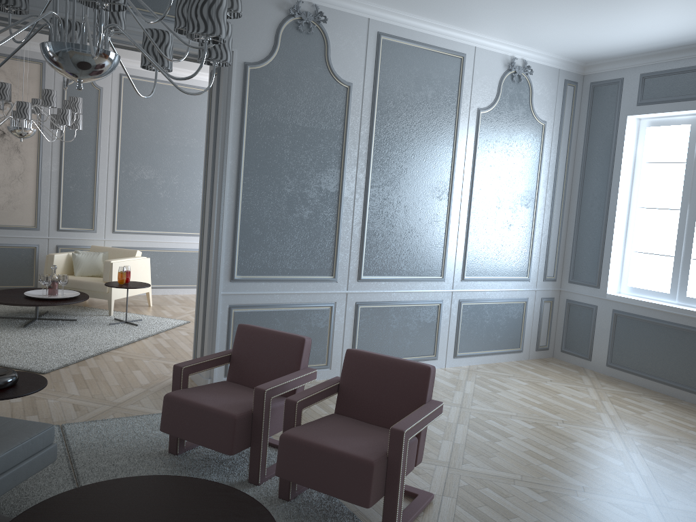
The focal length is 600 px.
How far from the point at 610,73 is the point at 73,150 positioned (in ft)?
18.4

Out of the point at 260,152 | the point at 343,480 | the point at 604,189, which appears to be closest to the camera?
the point at 343,480

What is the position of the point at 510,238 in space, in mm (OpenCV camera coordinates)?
(1437, -108, 5320)

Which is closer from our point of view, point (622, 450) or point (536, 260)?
point (622, 450)

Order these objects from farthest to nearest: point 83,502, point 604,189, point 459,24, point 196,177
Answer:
point 196,177 > point 604,189 > point 459,24 > point 83,502

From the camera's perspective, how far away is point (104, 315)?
6.00 metres

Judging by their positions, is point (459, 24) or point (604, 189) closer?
point (459, 24)

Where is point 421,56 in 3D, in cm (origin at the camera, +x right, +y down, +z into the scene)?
(57, -148, 462)

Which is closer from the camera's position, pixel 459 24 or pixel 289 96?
pixel 289 96

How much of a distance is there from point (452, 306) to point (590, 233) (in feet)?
4.97

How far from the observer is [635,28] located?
14.3ft

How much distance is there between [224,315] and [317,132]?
142cm

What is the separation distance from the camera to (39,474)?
271cm

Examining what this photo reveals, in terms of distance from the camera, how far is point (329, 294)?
4.43 metres

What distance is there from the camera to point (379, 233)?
4.60 metres

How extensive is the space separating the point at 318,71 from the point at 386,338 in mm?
2079

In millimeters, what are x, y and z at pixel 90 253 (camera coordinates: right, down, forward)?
(-2785, 29, 6524)

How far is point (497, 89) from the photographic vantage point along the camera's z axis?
5.05m

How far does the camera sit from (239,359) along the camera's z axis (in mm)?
3246

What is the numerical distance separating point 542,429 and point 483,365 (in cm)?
148

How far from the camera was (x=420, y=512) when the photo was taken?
263 cm

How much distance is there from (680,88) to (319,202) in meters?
3.03

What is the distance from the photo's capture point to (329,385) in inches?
113
